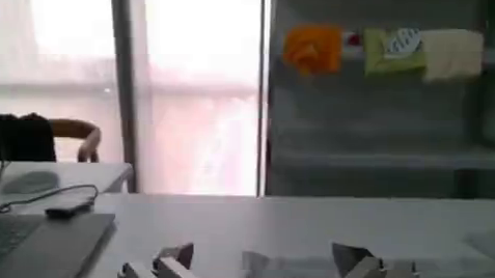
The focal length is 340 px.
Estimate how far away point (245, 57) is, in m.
1.668
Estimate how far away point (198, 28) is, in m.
1.655
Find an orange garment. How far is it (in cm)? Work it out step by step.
Location: (314, 43)
Edge pixels: (283, 50), (341, 50)
Size in pixels = 341 − 283 = 58 px
Physical size ≈ 18.6 cm
Distance = focal length × physical size / size in pixels = 340 × 18.6 / 58 = 109.0 cm
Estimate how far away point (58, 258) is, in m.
0.420
